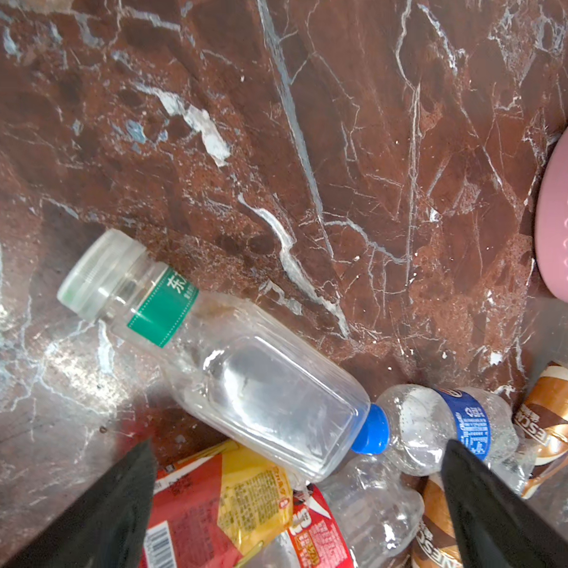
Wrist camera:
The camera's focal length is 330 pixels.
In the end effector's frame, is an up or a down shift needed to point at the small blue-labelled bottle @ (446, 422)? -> down
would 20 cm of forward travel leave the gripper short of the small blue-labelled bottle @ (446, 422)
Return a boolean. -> false
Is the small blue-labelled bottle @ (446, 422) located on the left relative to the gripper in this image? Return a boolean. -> false
